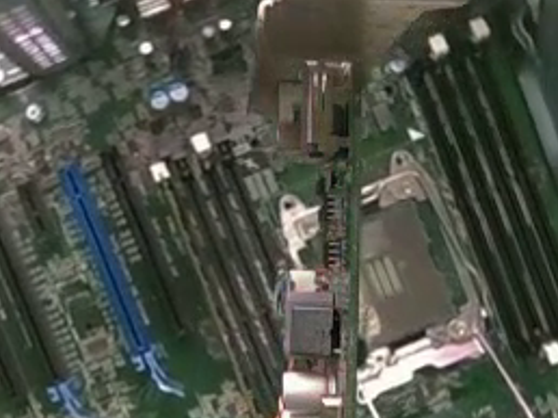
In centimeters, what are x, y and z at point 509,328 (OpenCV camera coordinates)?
(10.7, 5.6, 39.6)

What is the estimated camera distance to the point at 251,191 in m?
0.396

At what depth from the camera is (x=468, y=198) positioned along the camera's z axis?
1.312 feet

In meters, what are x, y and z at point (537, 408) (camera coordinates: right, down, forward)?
(0.122, 0.094, 0.398)

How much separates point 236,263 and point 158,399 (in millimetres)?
73

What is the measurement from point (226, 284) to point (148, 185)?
0.058m

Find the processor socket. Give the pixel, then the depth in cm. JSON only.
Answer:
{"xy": [405, 267], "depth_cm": 39.7}

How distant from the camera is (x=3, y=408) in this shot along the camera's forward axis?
384 millimetres

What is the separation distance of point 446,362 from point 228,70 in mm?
167

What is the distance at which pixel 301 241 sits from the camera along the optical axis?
39.4cm

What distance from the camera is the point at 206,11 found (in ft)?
1.302

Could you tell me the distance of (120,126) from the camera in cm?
39.6

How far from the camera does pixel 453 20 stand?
15.93 inches

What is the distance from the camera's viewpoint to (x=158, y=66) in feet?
1.304

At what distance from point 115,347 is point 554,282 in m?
0.207
